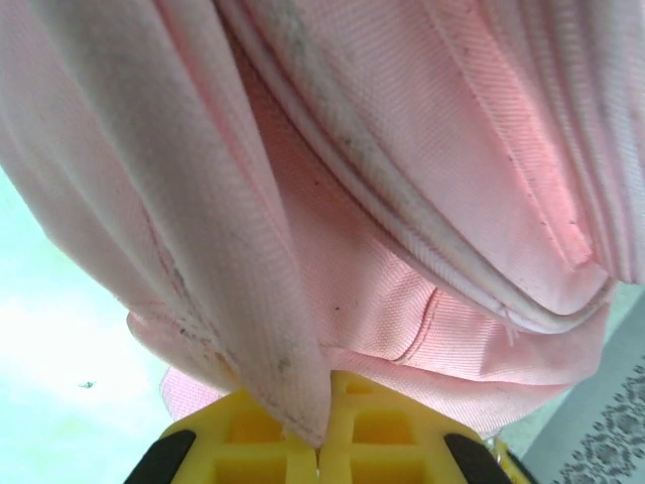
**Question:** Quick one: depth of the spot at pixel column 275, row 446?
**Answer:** It's about 6.1 centimetres away.

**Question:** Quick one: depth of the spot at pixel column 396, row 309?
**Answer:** It's about 11.8 centimetres away.

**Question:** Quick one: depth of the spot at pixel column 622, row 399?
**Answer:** It's about 65.1 centimetres away.

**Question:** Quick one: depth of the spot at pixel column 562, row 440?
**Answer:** It's about 66.3 centimetres away.

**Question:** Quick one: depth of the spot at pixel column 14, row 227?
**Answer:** It's about 13.8 centimetres away.

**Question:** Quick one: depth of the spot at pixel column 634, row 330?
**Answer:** It's about 69.2 centimetres away.

